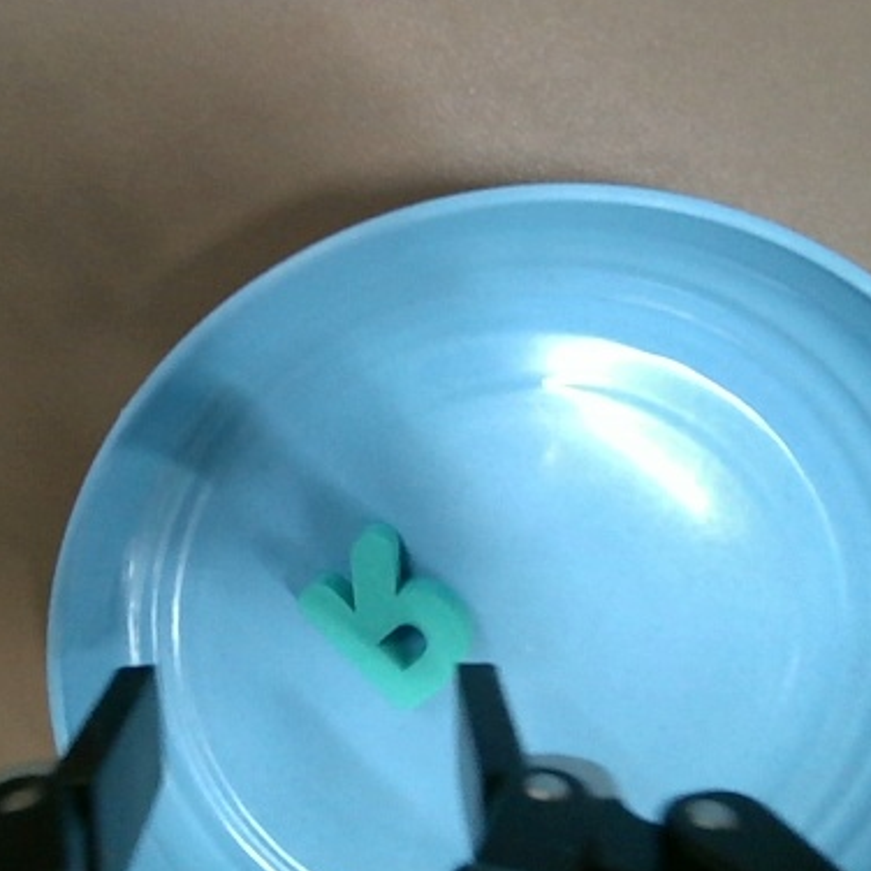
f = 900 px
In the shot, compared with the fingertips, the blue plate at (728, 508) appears higher.
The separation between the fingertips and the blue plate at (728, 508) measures 9.3 centimeters.
